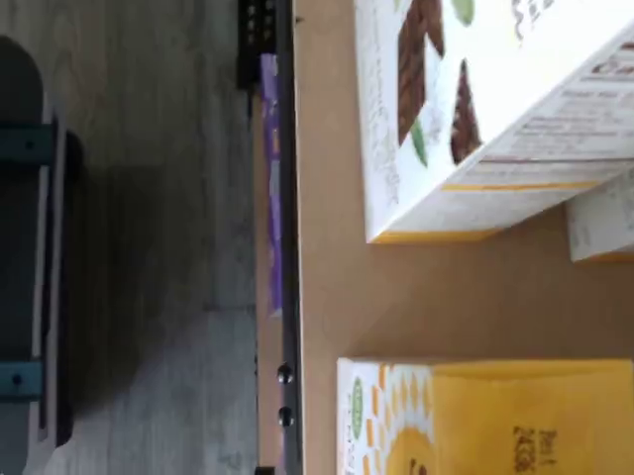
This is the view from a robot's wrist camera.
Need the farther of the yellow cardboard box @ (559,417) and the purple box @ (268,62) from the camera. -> The purple box
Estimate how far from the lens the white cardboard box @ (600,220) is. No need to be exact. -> Roughly 25 centimetres
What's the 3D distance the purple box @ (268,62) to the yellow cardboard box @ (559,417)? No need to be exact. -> Roughly 68 centimetres
